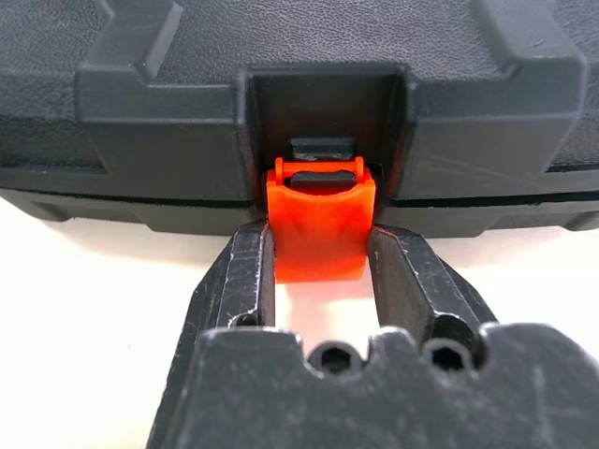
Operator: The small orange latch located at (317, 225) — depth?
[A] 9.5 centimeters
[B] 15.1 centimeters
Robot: A
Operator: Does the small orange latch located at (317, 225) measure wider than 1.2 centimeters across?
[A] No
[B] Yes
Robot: B
